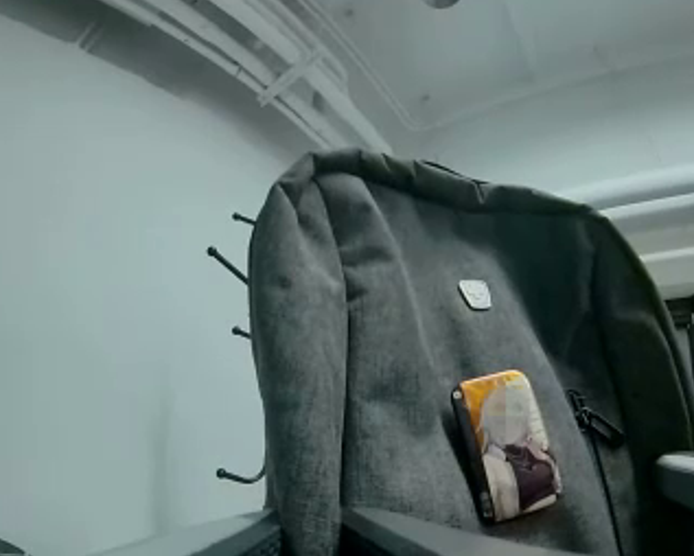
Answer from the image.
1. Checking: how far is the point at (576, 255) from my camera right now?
20.9 centimetres
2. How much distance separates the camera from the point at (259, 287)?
12.1 centimetres
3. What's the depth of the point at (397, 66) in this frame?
211.9 centimetres
